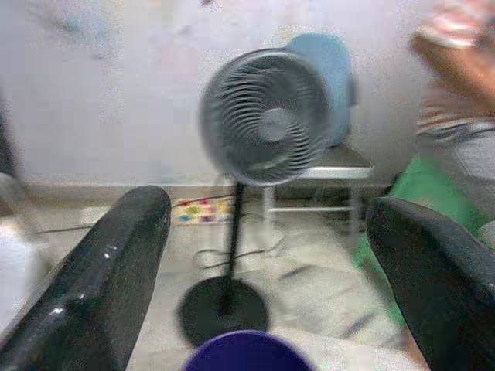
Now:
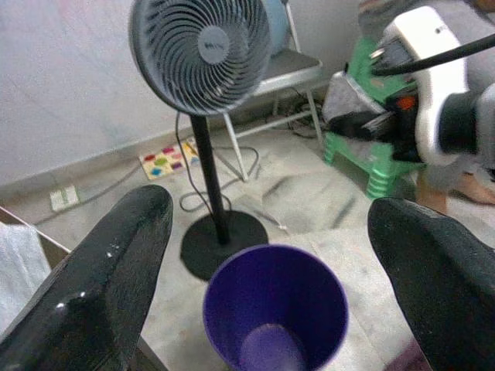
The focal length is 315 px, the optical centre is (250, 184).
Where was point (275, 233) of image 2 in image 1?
[280, 322]
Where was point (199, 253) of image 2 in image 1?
[196, 315]
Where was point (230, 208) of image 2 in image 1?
[242, 278]
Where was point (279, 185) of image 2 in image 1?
[299, 272]
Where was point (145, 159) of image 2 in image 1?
[180, 203]
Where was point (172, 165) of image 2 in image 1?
[202, 217]
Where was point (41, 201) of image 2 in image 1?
[74, 211]
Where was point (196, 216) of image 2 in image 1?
[207, 274]
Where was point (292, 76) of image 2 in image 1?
[342, 170]
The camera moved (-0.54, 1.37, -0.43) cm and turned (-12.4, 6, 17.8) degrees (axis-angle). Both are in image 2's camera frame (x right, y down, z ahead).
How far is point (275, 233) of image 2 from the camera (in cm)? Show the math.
In image 1: (280, 322)
Lens distortion: small
Without the rotation = (280, 322) rotated by (12.4, -6, -17.8) degrees = (274, 237)
Disparity in y = 237 - 233 = 4 px, too small to triangulate
Depth ≈ 105.0 cm
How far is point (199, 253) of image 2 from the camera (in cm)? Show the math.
In image 1: (196, 315)
Lens distortion: small
Without the rotation = (196, 315) rotated by (12.4, -6, -17.8) degrees = (197, 257)
Disparity in y = 257 - 253 = 4 px, too small to triangulate
Depth ≈ 98.1 cm
